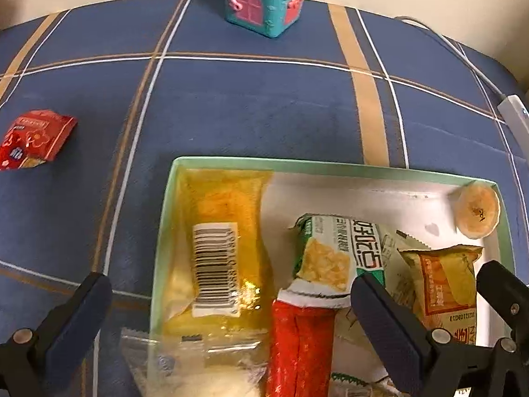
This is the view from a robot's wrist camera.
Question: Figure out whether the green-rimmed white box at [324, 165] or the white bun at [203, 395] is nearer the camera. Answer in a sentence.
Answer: Looking at the white bun at [203, 395] and the green-rimmed white box at [324, 165], what sits nearer the lens is the white bun.

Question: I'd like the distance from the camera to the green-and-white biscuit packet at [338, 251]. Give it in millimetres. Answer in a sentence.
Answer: Measured from the camera, the green-and-white biscuit packet at [338, 251] is 151 mm away.

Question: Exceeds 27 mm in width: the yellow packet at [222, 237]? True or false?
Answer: True

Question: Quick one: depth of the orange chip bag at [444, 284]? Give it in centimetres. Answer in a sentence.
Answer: The orange chip bag at [444, 284] has a depth from the camera of 12.3 cm.

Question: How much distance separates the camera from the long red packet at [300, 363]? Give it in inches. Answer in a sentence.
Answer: The long red packet at [300, 363] is at a depth of 5.3 in.

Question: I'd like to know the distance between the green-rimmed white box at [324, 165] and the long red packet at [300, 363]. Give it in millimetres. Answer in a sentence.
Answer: The direct distance between the green-rimmed white box at [324, 165] and the long red packet at [300, 363] works out to 127 mm.

